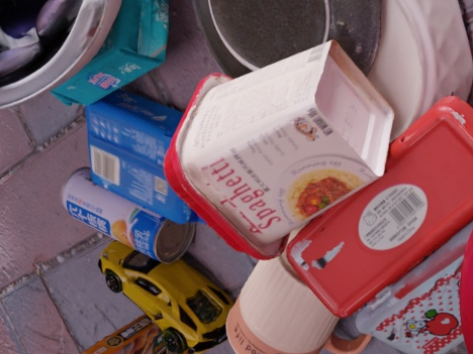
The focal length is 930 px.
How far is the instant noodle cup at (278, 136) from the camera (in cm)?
63.9
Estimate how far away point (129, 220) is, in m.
0.866
